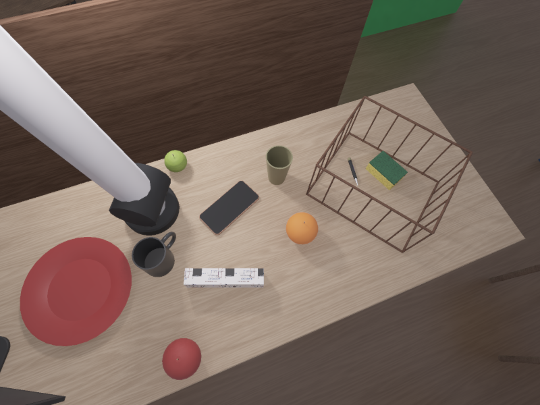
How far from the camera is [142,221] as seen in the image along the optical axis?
78.0 centimetres

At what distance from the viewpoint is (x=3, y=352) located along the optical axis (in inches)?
28.38

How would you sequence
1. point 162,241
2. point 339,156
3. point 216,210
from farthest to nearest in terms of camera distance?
point 339,156 > point 216,210 > point 162,241

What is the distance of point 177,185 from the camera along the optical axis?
35.79 inches

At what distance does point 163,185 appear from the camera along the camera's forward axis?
782mm

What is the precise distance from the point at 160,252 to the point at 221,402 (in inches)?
40.36

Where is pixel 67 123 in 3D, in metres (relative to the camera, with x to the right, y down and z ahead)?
(-0.317, -0.123, 0.514)

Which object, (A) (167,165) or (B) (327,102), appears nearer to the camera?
(A) (167,165)

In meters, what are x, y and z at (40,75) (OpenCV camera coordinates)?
(-0.323, -0.178, 0.462)

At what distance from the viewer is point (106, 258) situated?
81.2cm

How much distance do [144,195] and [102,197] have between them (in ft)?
0.745

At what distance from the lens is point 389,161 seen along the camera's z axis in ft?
3.026

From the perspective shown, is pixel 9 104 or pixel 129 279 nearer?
pixel 9 104

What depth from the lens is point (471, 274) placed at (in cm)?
177.6

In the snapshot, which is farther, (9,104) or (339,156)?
(339,156)

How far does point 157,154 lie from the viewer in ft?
4.818

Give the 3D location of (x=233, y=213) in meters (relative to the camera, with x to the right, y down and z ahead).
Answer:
(-0.096, 0.030, 0.874)

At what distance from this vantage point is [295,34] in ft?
3.818

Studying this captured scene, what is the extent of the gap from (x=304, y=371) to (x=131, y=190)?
1.274m

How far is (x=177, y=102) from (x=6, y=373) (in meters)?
0.941

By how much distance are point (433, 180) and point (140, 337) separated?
874 millimetres

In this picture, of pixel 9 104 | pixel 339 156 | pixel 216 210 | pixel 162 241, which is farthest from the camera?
pixel 339 156

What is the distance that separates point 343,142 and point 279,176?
0.832ft
